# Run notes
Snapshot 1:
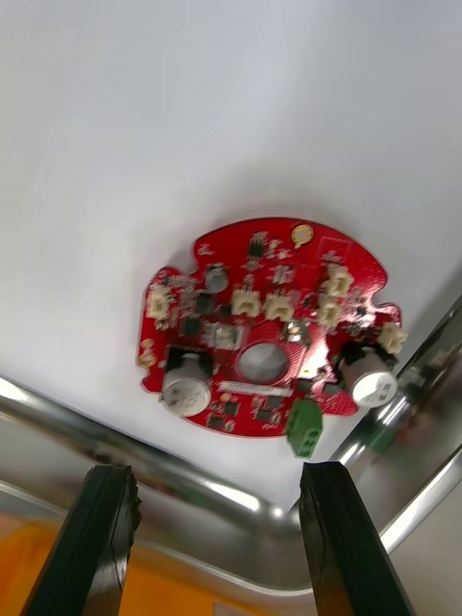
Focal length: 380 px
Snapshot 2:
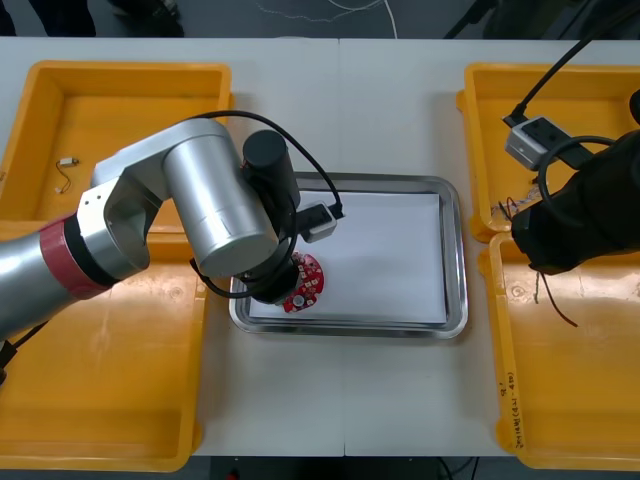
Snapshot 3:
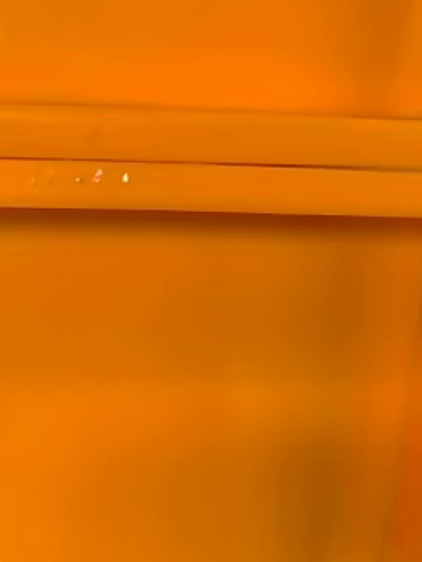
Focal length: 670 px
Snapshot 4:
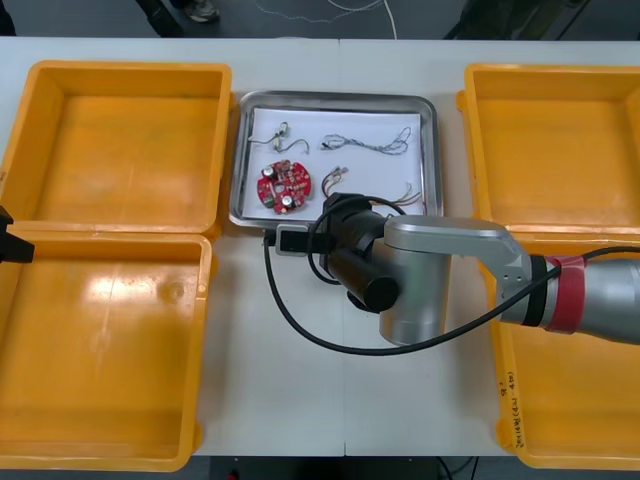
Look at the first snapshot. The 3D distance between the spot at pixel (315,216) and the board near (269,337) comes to 4.5 cm.
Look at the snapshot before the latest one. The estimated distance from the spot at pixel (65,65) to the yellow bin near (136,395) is 14.2 cm.
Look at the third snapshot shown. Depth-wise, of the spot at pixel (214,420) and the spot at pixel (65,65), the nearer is the spot at pixel (65,65).
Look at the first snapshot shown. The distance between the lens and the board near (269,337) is 13.4 cm.
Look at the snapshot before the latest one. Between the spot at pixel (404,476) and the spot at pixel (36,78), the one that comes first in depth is the spot at pixel (36,78).
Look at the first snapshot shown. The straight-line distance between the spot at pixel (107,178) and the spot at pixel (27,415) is 9.3 cm.
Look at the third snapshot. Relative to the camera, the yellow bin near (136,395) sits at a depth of 29.8 cm.
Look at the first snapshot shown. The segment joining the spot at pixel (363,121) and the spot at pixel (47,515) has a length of 17.0 cm.
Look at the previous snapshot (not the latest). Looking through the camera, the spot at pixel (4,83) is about 26.3 cm away.
